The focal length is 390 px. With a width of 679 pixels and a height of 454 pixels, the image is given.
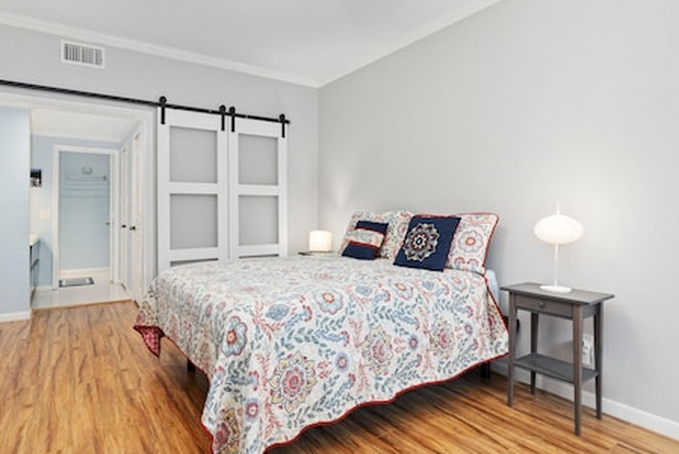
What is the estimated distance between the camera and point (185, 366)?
273cm

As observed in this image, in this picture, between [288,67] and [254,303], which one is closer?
[254,303]

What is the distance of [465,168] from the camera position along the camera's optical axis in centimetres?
309

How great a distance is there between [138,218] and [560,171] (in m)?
3.95

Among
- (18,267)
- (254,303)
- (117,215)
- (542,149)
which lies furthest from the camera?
(117,215)

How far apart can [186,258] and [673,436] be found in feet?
11.7

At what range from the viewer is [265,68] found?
4114 millimetres

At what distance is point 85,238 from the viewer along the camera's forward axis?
6463 mm

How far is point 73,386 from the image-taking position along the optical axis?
2.33 metres

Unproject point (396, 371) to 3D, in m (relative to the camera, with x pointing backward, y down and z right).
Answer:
(-2.10, 0.75, 0.28)

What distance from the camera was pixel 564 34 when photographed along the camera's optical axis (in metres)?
2.52

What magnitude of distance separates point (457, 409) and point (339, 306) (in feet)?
3.42

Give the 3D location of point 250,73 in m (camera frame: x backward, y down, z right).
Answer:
(-4.06, -1.66, -0.98)

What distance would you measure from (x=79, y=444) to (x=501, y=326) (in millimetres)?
2429

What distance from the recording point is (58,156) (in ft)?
17.8

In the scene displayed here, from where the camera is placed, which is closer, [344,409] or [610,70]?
[344,409]

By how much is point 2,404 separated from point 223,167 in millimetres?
2568

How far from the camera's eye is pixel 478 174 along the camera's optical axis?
3003 mm

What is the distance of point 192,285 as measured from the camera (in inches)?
83.6

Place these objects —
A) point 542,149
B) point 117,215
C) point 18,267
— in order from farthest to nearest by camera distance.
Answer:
point 117,215, point 18,267, point 542,149

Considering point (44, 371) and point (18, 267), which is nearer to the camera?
point (44, 371)

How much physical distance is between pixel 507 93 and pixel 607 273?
1306mm

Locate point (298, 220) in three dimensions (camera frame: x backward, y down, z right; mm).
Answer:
(-4530, -87, -506)
